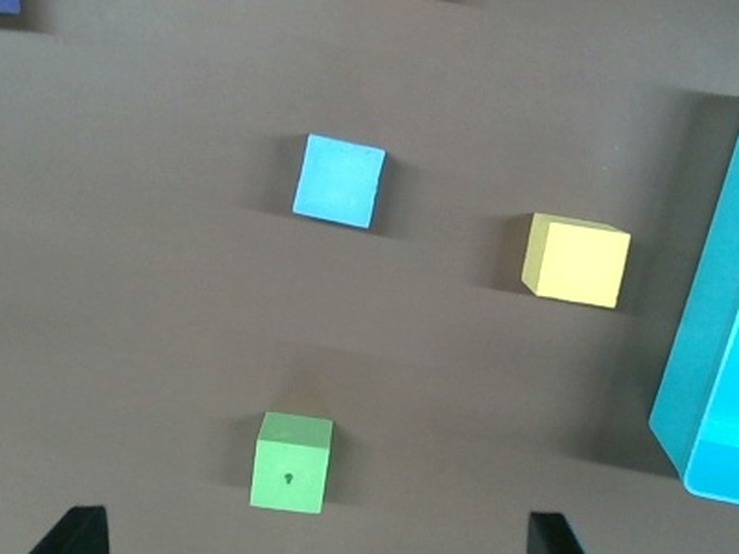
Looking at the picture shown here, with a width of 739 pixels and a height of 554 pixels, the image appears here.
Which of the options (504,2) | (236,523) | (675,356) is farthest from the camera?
(236,523)

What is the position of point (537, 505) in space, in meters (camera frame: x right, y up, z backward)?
(0.156, -0.212, -0.664)

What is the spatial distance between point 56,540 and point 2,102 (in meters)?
0.55

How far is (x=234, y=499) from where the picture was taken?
66.2 cm

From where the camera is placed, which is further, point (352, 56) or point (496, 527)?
point (496, 527)

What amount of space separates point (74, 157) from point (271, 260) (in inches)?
7.34

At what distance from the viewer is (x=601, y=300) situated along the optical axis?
0.56 m

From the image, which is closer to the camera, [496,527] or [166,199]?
[166,199]

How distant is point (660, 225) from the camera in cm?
61.0

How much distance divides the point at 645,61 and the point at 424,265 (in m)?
0.25

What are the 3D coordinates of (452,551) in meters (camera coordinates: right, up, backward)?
(0.078, -0.259, -0.673)

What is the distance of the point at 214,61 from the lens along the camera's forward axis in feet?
1.91

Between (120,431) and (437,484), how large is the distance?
0.963 feet

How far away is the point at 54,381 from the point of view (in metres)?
0.64

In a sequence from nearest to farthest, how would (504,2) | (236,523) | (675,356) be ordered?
(504,2) → (675,356) → (236,523)

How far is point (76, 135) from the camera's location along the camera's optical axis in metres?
0.59

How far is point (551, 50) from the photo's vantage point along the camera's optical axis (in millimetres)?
581

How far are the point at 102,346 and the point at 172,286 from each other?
86mm

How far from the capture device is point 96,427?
0.65 m

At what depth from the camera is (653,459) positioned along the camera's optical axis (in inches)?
25.73

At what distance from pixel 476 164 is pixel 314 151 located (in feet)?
0.48

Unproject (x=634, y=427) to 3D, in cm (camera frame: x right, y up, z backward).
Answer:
(24.1, -13.7, -64.8)
